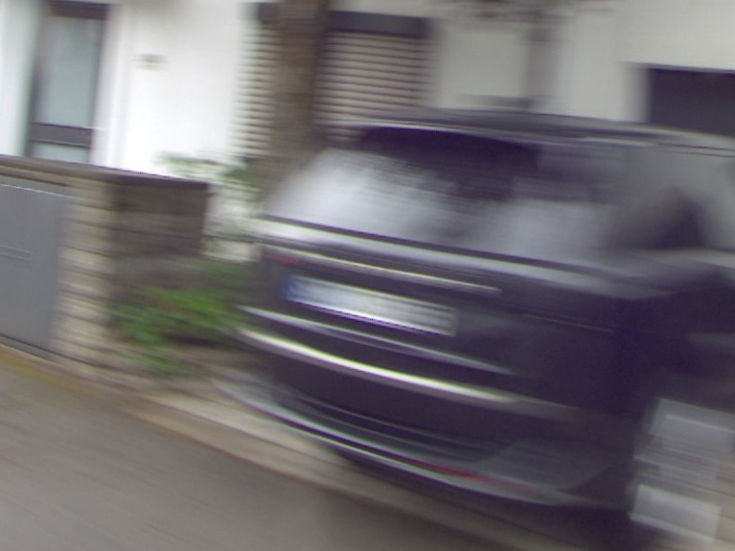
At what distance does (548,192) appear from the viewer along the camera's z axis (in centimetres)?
355

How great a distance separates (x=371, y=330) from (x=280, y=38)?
13.3ft

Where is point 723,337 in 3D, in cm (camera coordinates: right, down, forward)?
(156, 26, 400)

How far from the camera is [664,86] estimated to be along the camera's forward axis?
28.0 feet

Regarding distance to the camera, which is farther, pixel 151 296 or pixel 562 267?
pixel 151 296

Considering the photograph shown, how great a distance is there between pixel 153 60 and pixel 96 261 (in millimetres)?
4303

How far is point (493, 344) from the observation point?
331cm

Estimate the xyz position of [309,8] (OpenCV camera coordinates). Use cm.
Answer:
(-41, -188, 692)

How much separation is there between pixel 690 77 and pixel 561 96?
3.97ft

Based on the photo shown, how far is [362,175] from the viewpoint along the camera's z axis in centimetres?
376

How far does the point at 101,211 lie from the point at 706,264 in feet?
12.3

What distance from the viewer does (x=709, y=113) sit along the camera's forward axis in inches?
329

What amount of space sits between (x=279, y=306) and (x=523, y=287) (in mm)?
962

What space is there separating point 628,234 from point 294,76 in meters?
4.07

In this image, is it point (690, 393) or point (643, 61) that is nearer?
point (690, 393)

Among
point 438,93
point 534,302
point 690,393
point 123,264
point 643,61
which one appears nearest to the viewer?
point 534,302

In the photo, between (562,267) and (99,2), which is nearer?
(562,267)

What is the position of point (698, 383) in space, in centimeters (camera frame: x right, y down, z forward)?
(142, 45, 395)

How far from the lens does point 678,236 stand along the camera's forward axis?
3.95 m

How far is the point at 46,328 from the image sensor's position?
21.0 feet

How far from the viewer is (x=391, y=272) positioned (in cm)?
353

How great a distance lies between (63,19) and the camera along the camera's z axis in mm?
10427

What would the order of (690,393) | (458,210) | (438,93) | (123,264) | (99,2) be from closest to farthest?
(458,210)
(690,393)
(123,264)
(438,93)
(99,2)
